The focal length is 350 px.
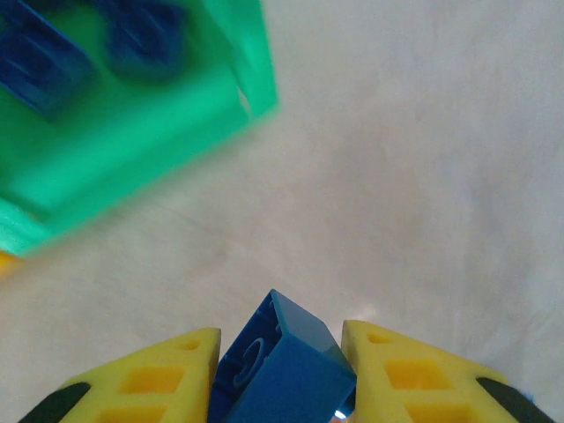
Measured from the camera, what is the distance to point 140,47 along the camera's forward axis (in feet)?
0.48

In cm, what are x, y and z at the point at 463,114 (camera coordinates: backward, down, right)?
(-20.8, -6.0, 11.3)

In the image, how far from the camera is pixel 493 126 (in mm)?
212

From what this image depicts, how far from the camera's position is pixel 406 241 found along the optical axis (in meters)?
0.20

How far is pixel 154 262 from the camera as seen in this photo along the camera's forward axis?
166 millimetres

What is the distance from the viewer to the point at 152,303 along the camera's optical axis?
16.5 centimetres

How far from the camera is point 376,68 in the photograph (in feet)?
0.65

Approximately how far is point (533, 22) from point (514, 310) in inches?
7.28

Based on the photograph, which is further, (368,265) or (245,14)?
(368,265)

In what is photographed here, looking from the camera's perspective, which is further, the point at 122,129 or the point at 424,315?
the point at 424,315

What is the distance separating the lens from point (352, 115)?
0.629 feet

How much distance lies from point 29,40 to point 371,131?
0.16m

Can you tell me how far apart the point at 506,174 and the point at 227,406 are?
215 mm

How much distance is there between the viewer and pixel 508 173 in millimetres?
213

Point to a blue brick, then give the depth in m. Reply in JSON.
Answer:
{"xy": [286, 374], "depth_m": 0.074}

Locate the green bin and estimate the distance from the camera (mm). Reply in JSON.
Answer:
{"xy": [132, 141], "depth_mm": 126}

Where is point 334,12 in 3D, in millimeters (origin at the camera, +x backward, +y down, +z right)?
(-193, -112, 32)

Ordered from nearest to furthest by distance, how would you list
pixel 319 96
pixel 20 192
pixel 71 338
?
pixel 20 192 < pixel 71 338 < pixel 319 96

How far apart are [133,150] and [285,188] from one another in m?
0.08
